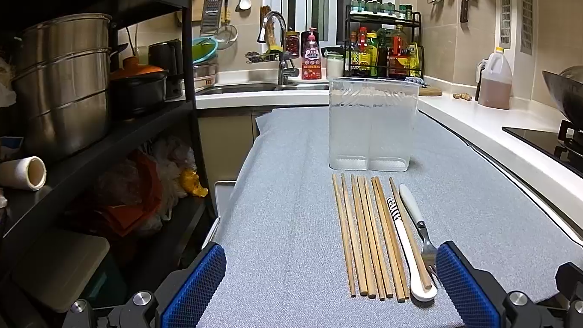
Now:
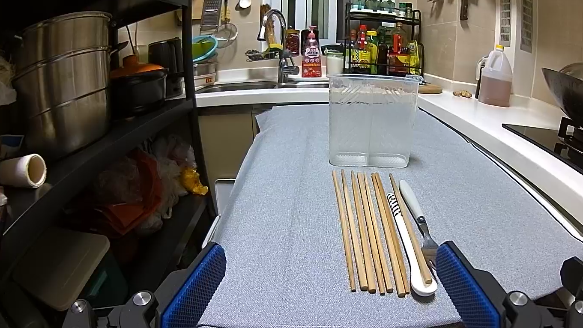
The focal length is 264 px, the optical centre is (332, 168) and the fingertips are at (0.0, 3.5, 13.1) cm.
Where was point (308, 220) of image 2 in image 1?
[308, 225]
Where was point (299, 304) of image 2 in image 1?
[299, 309]
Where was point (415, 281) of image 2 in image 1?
[415, 287]
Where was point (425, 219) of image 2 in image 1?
[424, 224]
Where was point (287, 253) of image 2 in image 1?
[287, 258]
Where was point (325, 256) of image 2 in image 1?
[325, 261]
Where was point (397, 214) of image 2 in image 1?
[397, 218]
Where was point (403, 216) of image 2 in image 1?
[403, 221]
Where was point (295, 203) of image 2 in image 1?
[295, 207]
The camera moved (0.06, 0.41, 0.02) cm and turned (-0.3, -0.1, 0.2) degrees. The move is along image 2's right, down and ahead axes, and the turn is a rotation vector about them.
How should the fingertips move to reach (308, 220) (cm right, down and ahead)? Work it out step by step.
Match in image 1: (308, 225)
Lens distortion: small
Corrected for the turn = (308, 225) rotated by (0.3, 0.1, -0.2) degrees = (309, 224)
Shift in y = 224 - 220 = 4 px, too small to triangulate
Depth ~ 31.1 cm
Right of the camera = (x - centre x) * depth / focal length = (308 - 332) * 31.1 / 264 = -2.8 cm
Down from the camera = (y - centre y) * depth / focal length = (220 - 168) * 31.1 / 264 = 6.1 cm
Offset = (right, down, depth) - fingertips = (-2.8, 6.1, 31.1) - (0.0, 3.5, 13.1) = (-2.8, 2.6, 18.0) cm
Between the fingers? no
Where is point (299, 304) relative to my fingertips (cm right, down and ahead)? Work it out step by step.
Match in image 1: (299, 309)
Lens distortion: too large to triangulate
Depth ~ 19.8 cm
Right of the camera ~ -2.7 cm
Down from the camera ~ 11.3 cm
Offset = (right, down, depth) - fingertips = (-2.7, 11.3, 19.8) - (0.0, 3.5, 13.1) = (-2.7, 7.8, 6.7) cm
Between the fingers? no
